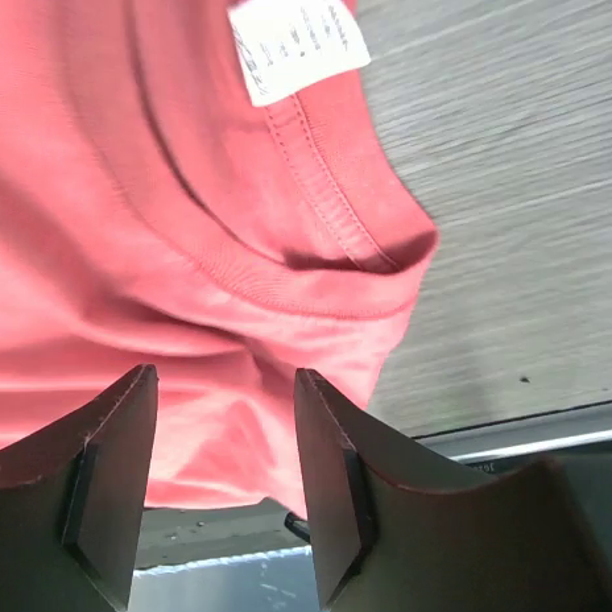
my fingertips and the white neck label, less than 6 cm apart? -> nope
